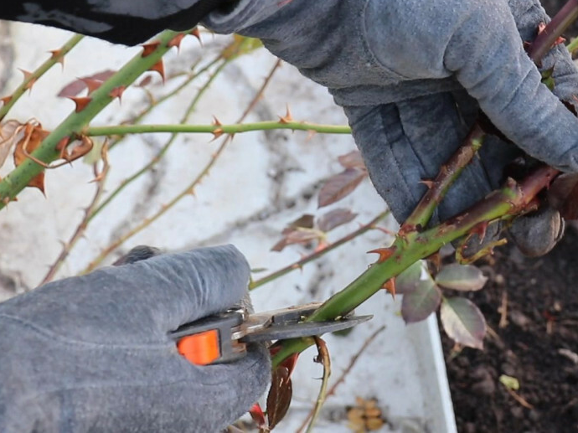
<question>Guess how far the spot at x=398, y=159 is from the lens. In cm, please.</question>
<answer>around 65.6 cm</answer>
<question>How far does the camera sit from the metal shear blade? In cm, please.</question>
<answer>around 59.6 cm</answer>
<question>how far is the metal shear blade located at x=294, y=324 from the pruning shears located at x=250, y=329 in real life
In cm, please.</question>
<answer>around 1.9 cm</answer>
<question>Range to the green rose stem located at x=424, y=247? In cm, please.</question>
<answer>around 59.0 cm</answer>
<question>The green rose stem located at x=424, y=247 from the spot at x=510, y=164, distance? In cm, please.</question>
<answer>around 8.5 cm</answer>
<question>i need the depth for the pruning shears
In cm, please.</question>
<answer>around 59.3 cm</answer>
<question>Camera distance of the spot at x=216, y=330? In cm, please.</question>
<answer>around 57.8 cm</answer>
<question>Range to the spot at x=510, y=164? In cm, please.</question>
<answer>around 65.6 cm</answer>
